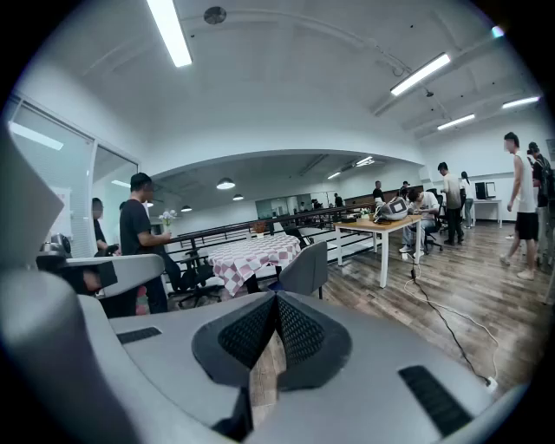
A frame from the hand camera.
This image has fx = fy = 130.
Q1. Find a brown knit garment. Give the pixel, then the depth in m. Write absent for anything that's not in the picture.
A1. absent

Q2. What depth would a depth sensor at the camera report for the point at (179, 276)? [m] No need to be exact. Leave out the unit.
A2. 1.4

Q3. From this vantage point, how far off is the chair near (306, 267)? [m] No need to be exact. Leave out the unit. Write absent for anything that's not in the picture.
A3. 0.8

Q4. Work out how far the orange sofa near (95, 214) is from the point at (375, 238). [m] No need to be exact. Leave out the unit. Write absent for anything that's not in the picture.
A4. absent

